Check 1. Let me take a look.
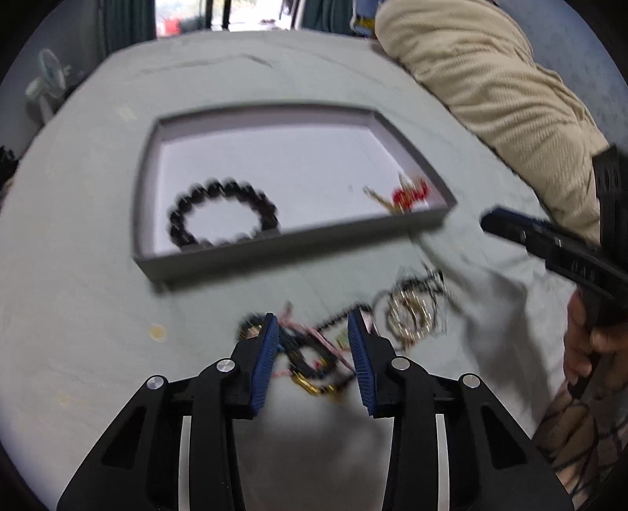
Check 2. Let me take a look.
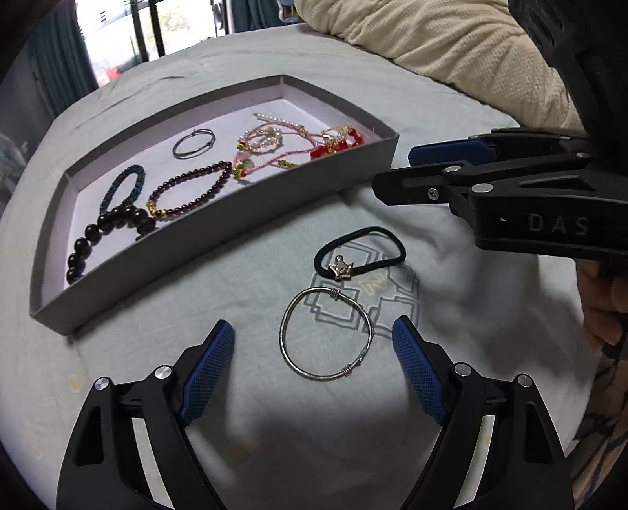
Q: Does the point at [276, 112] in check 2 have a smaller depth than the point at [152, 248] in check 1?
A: no
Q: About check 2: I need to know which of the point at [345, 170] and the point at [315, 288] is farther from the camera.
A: the point at [345, 170]
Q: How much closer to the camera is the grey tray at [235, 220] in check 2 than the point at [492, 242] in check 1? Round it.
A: 0.12 metres
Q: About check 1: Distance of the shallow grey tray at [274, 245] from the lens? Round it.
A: 0.16 metres
